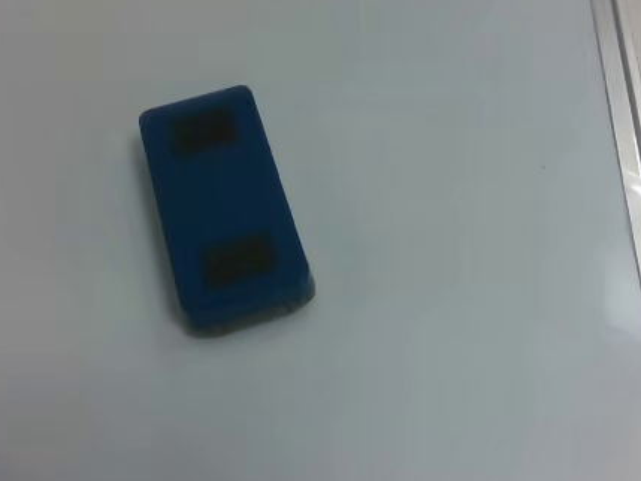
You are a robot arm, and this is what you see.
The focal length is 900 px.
How far to the left or right of where the gripper is pointing is the board eraser at x=238, y=259? Tell me briefly.

1.8 inches to the left.

Compute the distance along the gripper's forward axis from the finger tips to the board eraser at x=238, y=259. Answer in a sentence.

It's 9.6 inches.

